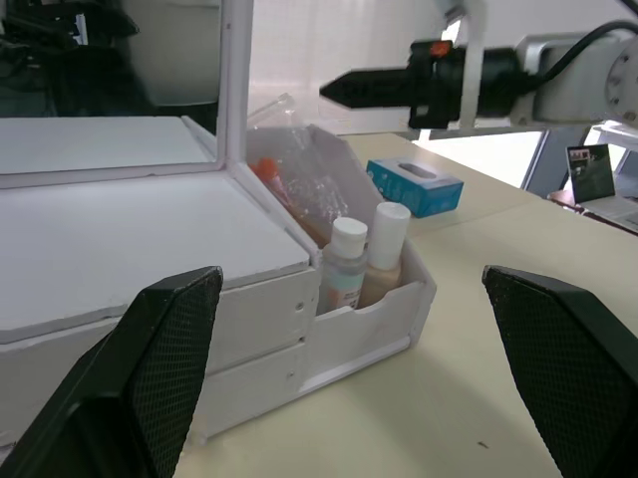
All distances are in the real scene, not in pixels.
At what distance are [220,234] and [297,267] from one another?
48 mm

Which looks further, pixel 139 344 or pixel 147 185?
pixel 147 185

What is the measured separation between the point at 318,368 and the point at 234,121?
0.585ft

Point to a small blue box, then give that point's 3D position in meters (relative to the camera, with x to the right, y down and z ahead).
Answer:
[415, 184], at (0.133, -0.069, 0.538)

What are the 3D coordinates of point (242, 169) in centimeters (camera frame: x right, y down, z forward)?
(-5.1, -4.5, 26.8)

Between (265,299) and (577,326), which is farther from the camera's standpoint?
(265,299)

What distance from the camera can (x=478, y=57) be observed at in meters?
0.273

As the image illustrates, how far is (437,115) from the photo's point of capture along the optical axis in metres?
0.299

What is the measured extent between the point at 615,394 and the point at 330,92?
0.976 feet

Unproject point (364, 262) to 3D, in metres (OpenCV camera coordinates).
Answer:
(0.032, 0.018, 0.268)

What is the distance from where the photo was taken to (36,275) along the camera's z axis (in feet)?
0.566

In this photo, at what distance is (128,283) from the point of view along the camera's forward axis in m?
0.175

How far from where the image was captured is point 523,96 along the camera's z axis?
288mm

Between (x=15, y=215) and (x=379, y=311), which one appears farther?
(x=379, y=311)

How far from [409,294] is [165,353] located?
242 mm

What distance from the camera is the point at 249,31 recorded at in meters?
0.239

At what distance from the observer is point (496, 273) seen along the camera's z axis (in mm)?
97

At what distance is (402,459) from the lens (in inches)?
9.36
